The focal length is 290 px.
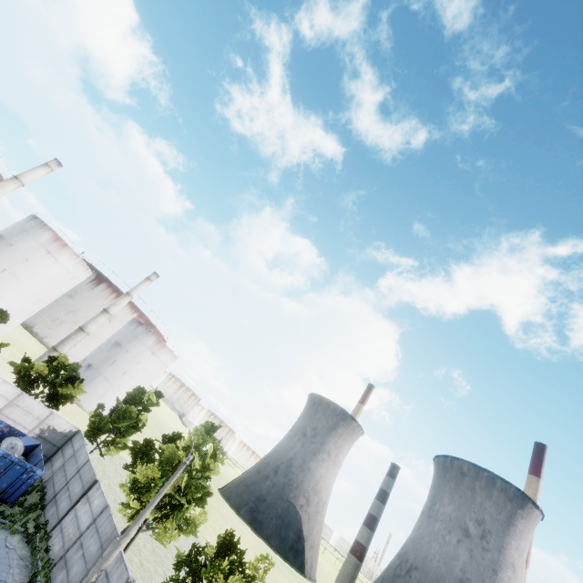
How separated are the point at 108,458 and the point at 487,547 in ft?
255

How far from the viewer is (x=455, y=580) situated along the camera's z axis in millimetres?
59406

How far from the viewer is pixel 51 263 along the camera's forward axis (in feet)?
155

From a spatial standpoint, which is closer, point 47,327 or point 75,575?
point 75,575

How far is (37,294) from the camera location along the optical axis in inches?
1865

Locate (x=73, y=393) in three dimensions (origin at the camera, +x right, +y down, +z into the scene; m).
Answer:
(-20.75, 9.66, 27.72)

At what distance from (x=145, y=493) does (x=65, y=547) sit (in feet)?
16.4

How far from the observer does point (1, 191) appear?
44125 millimetres

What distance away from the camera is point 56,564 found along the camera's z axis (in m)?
16.7

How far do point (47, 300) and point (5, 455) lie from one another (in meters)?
40.7

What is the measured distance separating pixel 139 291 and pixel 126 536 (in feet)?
162

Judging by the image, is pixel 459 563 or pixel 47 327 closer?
pixel 459 563

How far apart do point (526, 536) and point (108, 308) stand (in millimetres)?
101689

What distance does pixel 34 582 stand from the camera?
14875mm

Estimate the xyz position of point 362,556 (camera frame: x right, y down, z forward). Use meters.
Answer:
(19.18, 71.89, 79.19)

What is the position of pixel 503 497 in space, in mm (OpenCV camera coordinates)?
(49043, 47777, 67500)

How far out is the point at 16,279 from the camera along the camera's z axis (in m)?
44.7

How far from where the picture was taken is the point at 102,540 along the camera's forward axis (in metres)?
16.5

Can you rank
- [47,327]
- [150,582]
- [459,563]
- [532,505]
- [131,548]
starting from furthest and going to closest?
[47,327]
[532,505]
[459,563]
[131,548]
[150,582]

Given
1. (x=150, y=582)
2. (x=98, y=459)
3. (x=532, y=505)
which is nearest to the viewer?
(x=150, y=582)

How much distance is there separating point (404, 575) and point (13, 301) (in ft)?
303

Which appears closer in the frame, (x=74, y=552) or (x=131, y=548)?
(x=74, y=552)

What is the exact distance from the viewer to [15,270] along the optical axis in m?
44.4
